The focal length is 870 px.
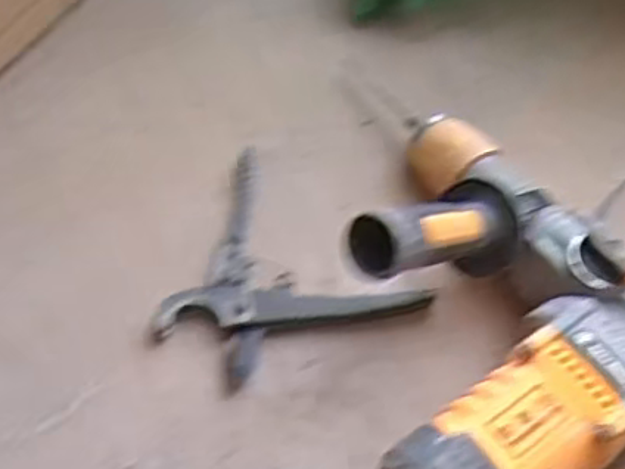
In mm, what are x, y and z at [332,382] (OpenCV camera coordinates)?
(14, 101, 590)

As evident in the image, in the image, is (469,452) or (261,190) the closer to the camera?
(469,452)

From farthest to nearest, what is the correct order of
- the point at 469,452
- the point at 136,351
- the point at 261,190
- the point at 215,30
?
1. the point at 215,30
2. the point at 261,190
3. the point at 136,351
4. the point at 469,452

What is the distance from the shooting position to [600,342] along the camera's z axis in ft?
1.754

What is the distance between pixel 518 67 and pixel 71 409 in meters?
0.458

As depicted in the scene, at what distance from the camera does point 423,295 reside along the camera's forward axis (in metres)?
0.618

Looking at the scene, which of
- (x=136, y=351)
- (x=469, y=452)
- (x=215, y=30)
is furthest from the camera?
(x=215, y=30)

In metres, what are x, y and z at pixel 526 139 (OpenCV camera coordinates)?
(0.177, -0.079, 0.715)

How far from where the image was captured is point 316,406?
22.83 inches

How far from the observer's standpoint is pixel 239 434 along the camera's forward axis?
0.569 m

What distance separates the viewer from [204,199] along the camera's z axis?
65.1cm

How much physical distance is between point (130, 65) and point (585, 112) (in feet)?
1.250

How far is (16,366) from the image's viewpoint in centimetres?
58.2

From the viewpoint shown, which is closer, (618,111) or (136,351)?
(136,351)

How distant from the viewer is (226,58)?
0.711m

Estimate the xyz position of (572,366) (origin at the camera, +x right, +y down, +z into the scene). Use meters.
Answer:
(0.157, 0.080, 0.522)

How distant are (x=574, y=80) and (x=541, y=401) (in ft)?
1.132

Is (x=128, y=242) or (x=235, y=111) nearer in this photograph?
(x=128, y=242)

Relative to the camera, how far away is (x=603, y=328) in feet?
1.782

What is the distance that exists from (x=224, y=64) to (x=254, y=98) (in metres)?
0.040

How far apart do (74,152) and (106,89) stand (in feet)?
0.214

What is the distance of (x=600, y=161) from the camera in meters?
0.712

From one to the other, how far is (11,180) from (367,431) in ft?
1.000
